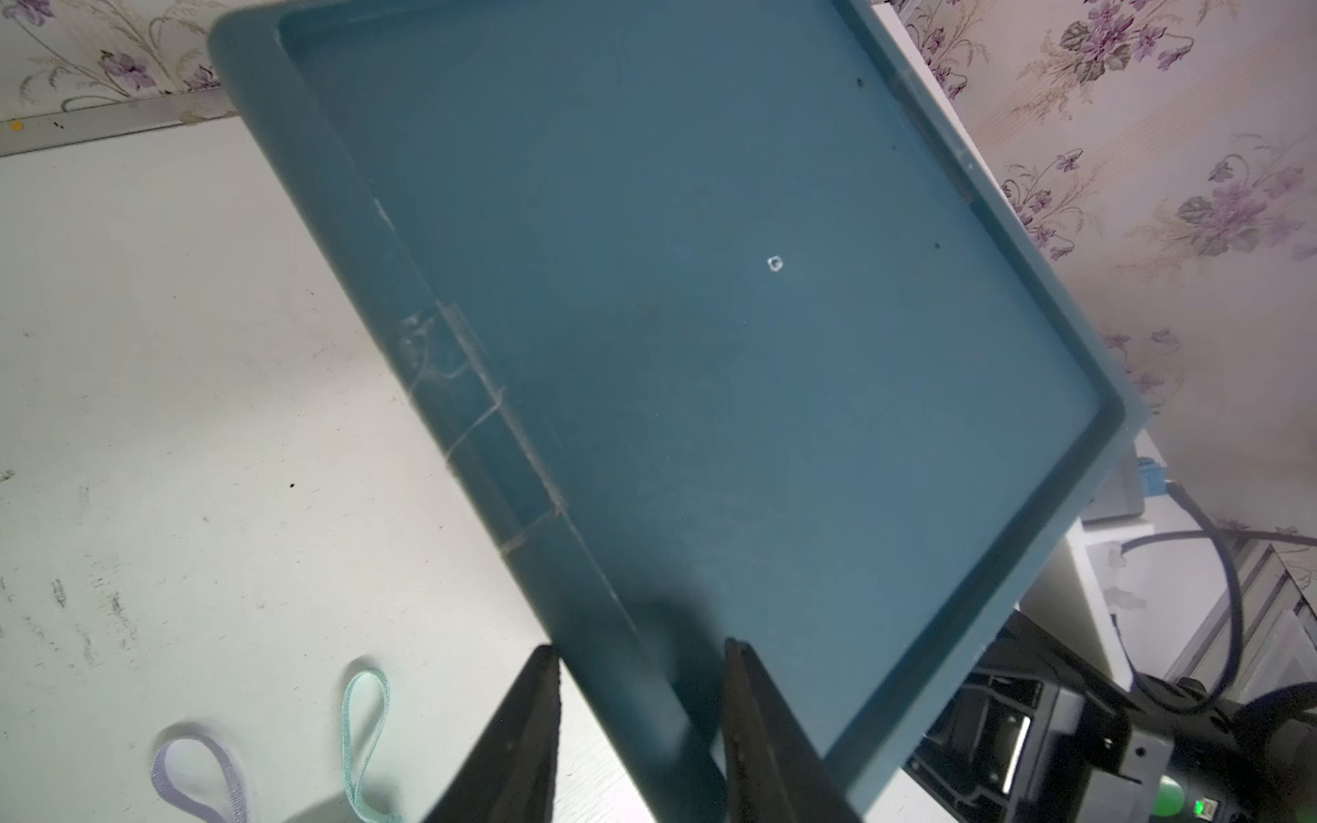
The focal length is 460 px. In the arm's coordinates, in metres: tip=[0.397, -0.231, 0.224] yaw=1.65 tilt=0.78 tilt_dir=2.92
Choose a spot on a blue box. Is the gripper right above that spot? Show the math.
Blue box: at (713, 284)
Where the gripper would land: (650, 667)
Error right in the image: about 0.018 m
Error up in the image: about 0.085 m
Image right, in the arm's axes = (cos(yaw), sin(yaw)) = (cos(1.65), sin(1.65)) = (-0.079, 0.997)
Image up, in the arm's axes = (-sin(yaw), cos(yaw)) = (-0.997, -0.079)
Move = error right * image right + error up * image up = 0.018 * (-0.079, 0.997) + 0.085 * (-0.997, -0.079) = (-0.086, 0.011) m
Target = tip + move = (0.397, -0.231) + (-0.086, 0.011) = (0.311, -0.220) m
Distance to move = sqrt((-0.086)^2 + 0.011^2) = 0.087 m
Lined up (within 0.02 m)? 0.087 >= 0.02, so no
